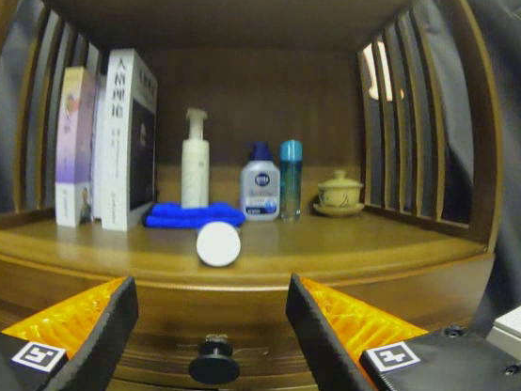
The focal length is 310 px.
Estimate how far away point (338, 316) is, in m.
0.10
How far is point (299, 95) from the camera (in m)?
0.59
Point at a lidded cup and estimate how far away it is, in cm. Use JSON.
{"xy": [339, 194], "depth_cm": 48.1}
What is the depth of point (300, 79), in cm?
59.6
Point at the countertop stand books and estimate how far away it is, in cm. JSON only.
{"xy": [114, 139], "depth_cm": 38.2}
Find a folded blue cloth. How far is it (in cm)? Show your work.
Location: (192, 215)
Opposite edges: (145, 216), (245, 216)
Size in pixels = 245 − 145 = 100 px
True size ≈ 14.0 cm
Distance from the camera = focal length × true size ÷ size in pixels = 310 × 14.0 ÷ 100 = 43.4 cm
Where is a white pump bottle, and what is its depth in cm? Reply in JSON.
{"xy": [195, 160], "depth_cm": 48.3}
